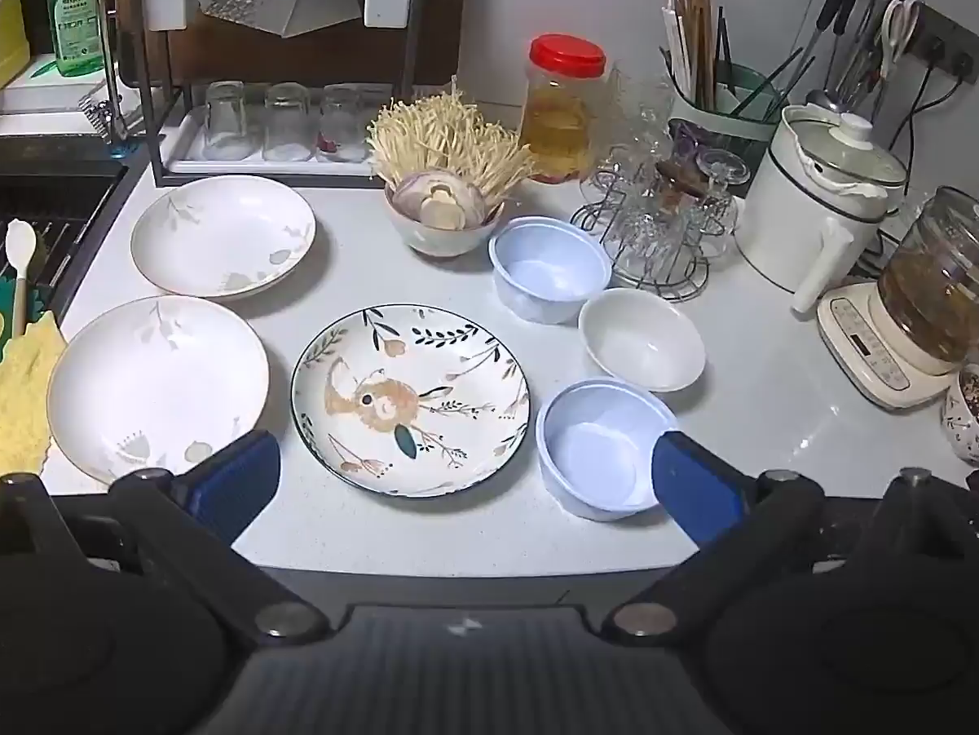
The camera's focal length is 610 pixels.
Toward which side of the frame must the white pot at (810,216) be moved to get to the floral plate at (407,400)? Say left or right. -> left
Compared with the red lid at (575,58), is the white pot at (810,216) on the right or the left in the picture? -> right
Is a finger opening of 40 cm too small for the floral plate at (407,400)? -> no
